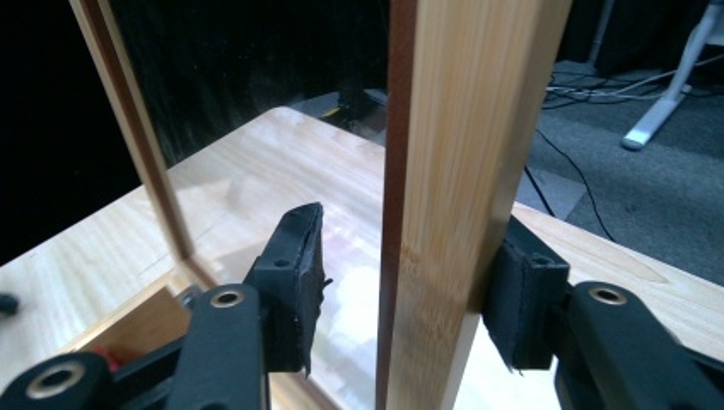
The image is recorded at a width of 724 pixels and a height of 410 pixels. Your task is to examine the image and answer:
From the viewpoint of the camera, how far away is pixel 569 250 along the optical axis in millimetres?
334

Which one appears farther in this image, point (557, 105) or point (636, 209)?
point (557, 105)

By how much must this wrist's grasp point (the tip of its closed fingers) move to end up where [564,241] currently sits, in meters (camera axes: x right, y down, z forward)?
(0.179, 0.028, 0.229)

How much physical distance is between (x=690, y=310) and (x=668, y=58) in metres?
1.836

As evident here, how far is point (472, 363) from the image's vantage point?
0.276m

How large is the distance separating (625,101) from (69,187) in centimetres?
206.9

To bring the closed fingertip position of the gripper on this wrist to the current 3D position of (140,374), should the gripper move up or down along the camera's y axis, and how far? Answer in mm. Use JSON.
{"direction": "down", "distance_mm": 22}

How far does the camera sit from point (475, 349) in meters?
0.283

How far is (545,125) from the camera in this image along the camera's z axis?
5.035 feet

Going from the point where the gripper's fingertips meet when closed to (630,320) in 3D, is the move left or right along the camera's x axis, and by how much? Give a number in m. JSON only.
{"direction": "right", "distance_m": 0.035}

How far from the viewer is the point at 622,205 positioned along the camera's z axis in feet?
3.878

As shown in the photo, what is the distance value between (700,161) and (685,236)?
38.4cm

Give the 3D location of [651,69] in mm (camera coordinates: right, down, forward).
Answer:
(1300, -608, 1650)

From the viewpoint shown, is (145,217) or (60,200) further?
(60,200)

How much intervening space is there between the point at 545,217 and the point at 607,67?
5.890ft

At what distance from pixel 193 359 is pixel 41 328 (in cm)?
42.1

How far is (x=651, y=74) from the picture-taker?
1634 millimetres

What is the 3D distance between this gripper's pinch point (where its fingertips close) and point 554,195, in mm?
1317

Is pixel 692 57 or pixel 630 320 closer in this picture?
pixel 630 320

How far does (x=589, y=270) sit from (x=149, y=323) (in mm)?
358

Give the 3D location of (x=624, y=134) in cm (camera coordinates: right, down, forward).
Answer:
(101.4, -27.3, 142.2)

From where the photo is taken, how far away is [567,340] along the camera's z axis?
0.068m

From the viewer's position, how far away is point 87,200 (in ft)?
3.628

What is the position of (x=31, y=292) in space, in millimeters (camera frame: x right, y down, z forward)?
(-347, 93, 388)

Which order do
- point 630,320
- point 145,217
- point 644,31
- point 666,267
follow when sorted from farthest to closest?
point 644,31
point 145,217
point 666,267
point 630,320

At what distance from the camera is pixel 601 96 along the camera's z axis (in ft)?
5.321

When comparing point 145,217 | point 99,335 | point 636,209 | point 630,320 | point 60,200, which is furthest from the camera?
point 636,209
